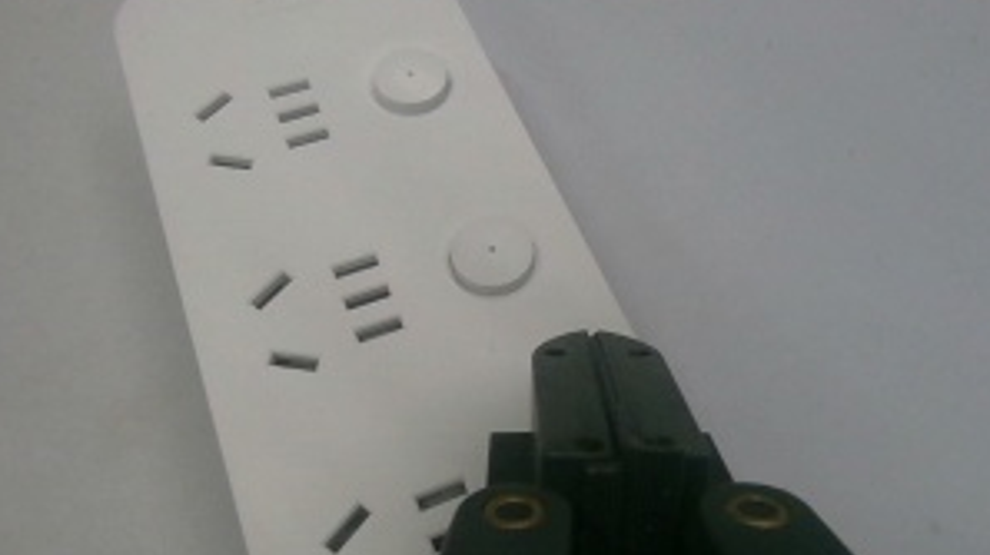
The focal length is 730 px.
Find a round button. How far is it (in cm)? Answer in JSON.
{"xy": [493, 247], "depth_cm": 12.4}
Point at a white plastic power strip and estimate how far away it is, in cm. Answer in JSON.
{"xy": [387, 267], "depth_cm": 12.2}
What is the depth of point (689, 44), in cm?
19.3
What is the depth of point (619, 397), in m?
0.08
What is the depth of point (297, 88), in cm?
13.8
